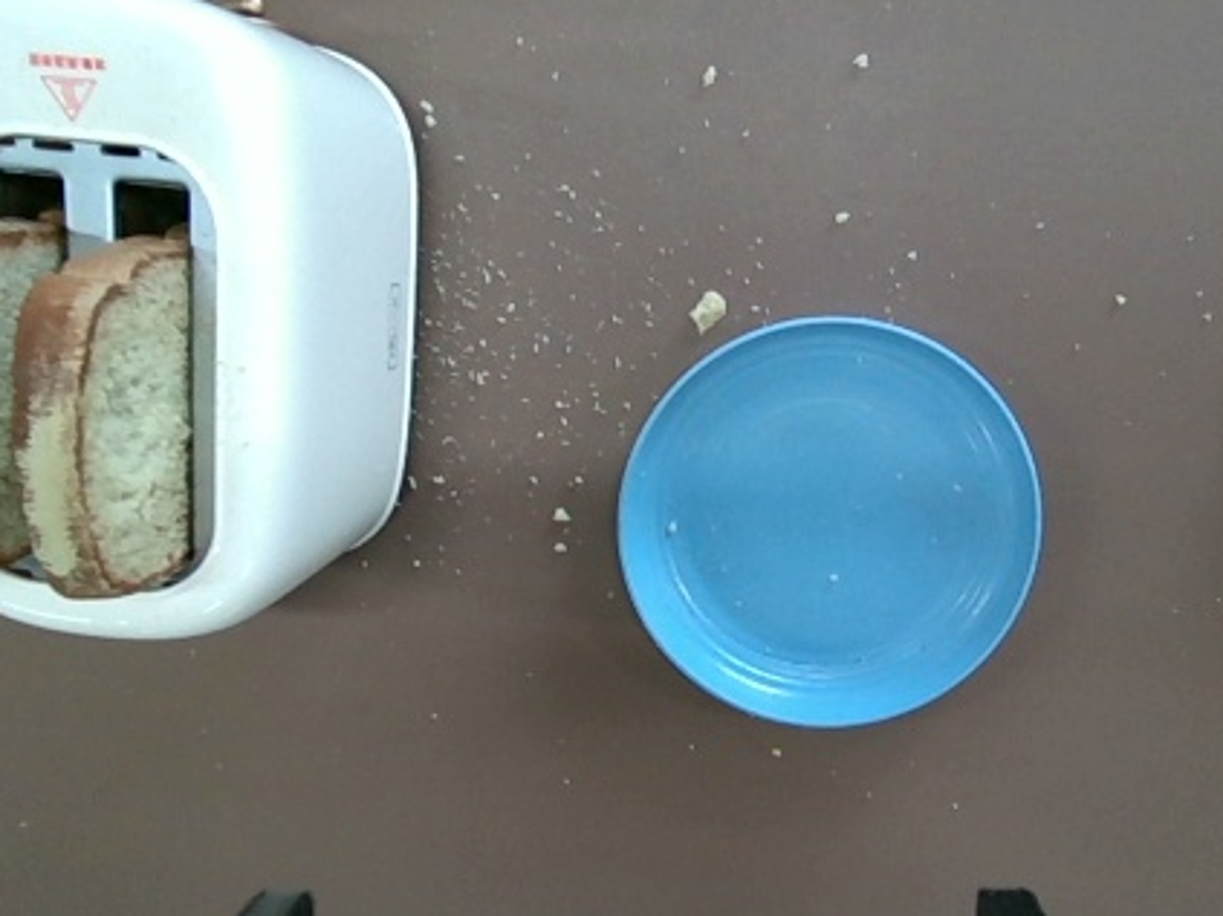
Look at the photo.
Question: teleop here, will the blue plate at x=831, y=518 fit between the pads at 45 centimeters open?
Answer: yes

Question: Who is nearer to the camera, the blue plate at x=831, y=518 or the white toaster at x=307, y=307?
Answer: the white toaster

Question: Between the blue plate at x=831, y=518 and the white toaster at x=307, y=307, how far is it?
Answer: about 26.1 centimeters

